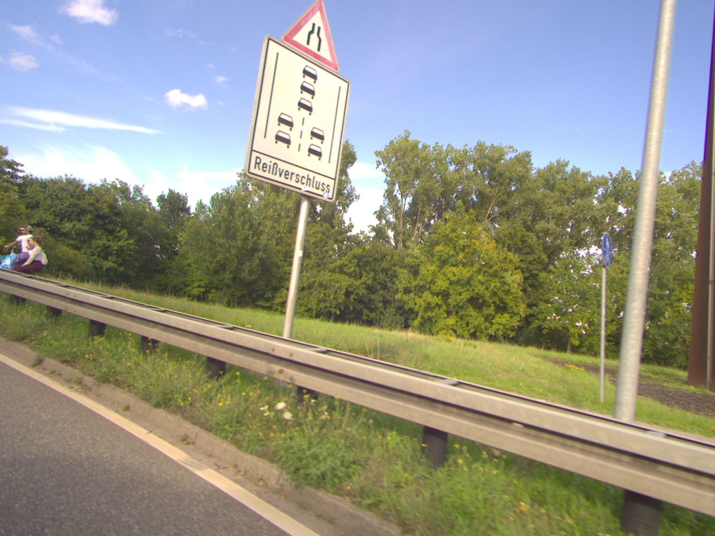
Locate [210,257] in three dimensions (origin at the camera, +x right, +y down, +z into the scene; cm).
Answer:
(-1752, -119, 5368)

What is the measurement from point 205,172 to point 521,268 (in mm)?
52968

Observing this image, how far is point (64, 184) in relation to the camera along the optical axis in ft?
132

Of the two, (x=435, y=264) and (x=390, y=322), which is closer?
(x=435, y=264)

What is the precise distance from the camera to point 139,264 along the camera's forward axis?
50.0 metres

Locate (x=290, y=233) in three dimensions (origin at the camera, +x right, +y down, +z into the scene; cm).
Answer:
(-946, -468, 6366)

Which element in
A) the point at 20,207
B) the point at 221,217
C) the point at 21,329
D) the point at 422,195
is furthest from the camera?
the point at 422,195

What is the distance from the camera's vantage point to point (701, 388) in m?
11.7

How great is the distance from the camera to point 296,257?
5571 cm

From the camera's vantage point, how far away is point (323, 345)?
9.84 metres

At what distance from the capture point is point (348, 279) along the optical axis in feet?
152

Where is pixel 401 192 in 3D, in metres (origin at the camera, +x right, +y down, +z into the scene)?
(6.76, -11.12, 68.04)

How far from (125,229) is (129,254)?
2277 millimetres

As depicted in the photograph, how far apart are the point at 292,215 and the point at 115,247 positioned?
23.4 m

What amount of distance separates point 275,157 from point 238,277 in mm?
50381

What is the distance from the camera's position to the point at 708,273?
1222 cm

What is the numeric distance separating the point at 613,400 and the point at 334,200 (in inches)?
226

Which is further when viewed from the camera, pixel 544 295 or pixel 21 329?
pixel 544 295

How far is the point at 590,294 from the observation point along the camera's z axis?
43.2 meters

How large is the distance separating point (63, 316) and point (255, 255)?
4056cm

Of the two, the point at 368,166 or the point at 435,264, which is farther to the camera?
the point at 435,264

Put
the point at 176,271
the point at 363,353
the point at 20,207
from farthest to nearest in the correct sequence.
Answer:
the point at 176,271 → the point at 20,207 → the point at 363,353

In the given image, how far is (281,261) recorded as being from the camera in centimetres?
5500
